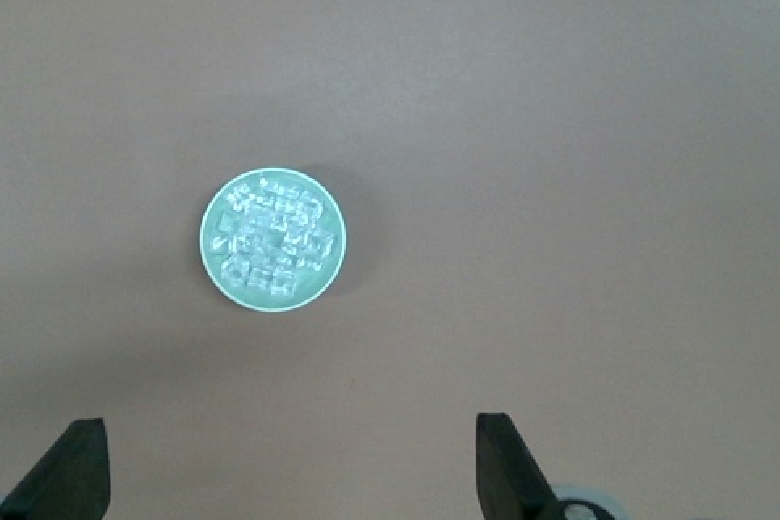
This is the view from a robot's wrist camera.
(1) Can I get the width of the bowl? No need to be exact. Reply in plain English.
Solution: Looks like 14 centimeters.
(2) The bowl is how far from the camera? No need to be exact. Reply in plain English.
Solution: I'd say 60 centimeters.
